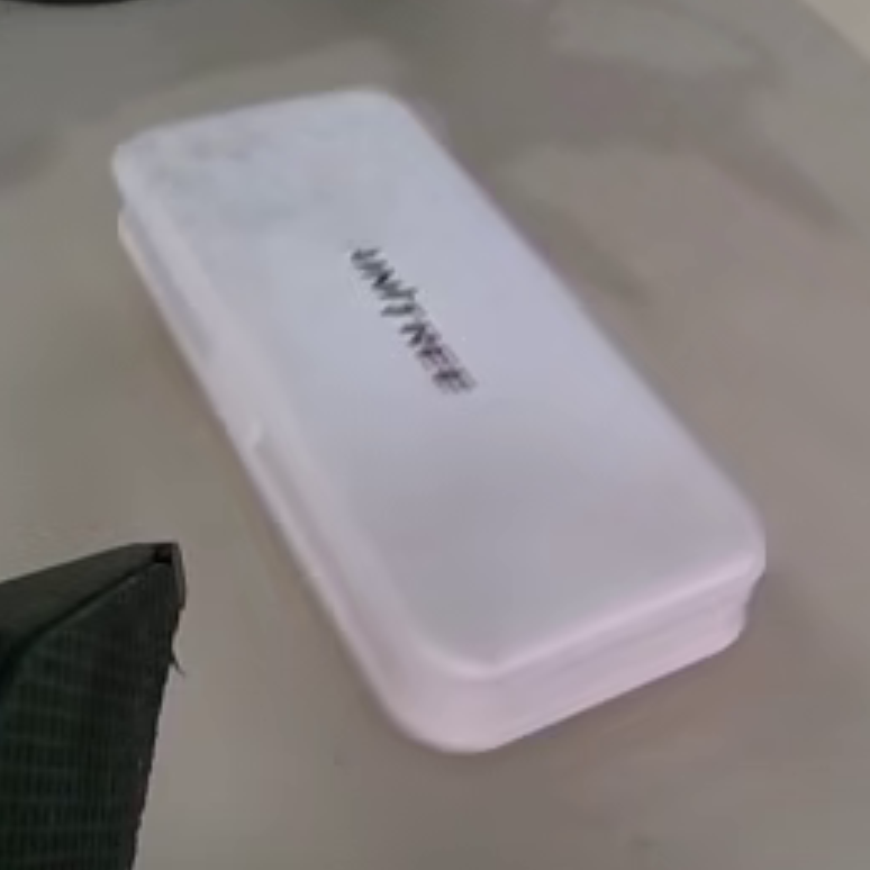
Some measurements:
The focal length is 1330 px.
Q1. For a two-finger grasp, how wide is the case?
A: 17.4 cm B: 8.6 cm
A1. B

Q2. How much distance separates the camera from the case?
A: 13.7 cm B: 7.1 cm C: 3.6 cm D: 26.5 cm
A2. D

